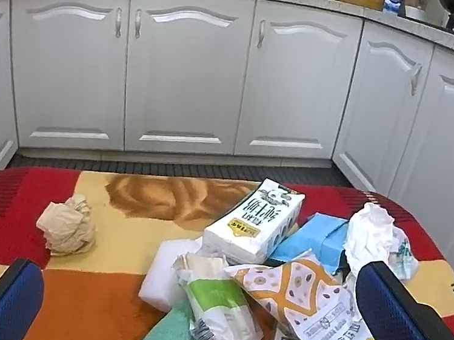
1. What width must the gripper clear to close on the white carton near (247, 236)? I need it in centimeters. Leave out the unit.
4.8
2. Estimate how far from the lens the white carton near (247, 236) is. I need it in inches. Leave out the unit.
11.8
